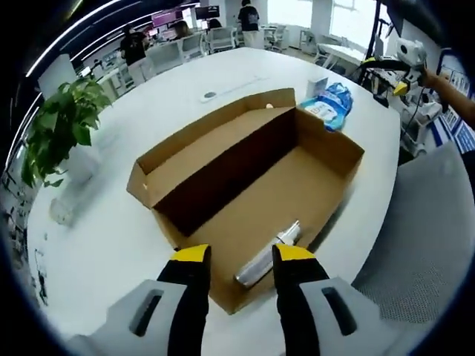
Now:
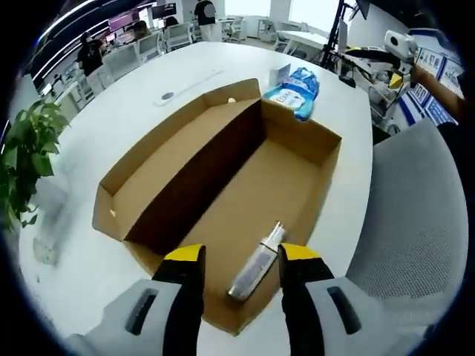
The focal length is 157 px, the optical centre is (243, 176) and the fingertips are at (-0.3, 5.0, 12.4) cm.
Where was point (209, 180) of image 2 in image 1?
[240, 173]
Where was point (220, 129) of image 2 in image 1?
[254, 129]
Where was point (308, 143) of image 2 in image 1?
[334, 153]
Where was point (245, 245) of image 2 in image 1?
[261, 237]
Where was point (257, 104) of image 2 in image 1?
[291, 111]
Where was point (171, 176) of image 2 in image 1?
[203, 164]
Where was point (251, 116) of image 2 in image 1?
[284, 122]
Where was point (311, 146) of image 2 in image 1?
[336, 156]
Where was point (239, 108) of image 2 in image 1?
[274, 114]
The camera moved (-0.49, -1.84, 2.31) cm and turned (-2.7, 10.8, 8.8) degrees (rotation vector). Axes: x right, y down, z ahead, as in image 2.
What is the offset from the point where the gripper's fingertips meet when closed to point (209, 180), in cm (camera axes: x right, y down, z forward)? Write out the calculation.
In image 1: (240, 173)
Lens distortion: small
Without the rotation = (240, 173) rotated by (2.7, -10.8, -8.8) degrees = (209, 168)
Disparity in y = 168 − 180 = -12 px
Pixels from centre = 168 − 176 = -8 px
Depth = (focal length × move down − pixels from centre × move ahead) / disparity = (157 × (-1.84) − (-8) × 2.31) / (-12) = (-288.88 − (-18.48)) / (-12) = -270.4 / (-12) = 22.5 cm
Right of the camera = (x − centre x) × depth / focal length = (209 − 243) × 22.5 / 157 = -4.9 cm
Down from the camera = (y − centre y) × depth / focal length = (180 − 176) × 22.5 / 157 = 0.6 cm
Offset = (right, down, depth) − fingertips = (-4.9, 0.6, 22.5) − (-0.3, 5.0, 12.4) = (-4.6, -4.4, 10.1) cm
If I closed now, would that point be between the fingertips? no
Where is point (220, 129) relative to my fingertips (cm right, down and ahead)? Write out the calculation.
In image 1: (254, 129)
Lens distortion: small
Without the rotation = (254, 129) rotated by (2.7, -10.8, -8.8) degrees = (216, 121)
Disparity in y = 121 − 129 = -8 px, too small to triangulate
Estimated depth ≈ 20.1 cm
Right of the camera ≈ -3.1 cm
Down from the camera ≈ -6.3 cm
Offset = (right, down, depth) − fingertips = (-3.1, -6.3, 20.1) − (-0.3, 5.0, 12.4) = (-2.8, -11.3, 7.7) cm
If I closed now, would that point be between the fingertips? no
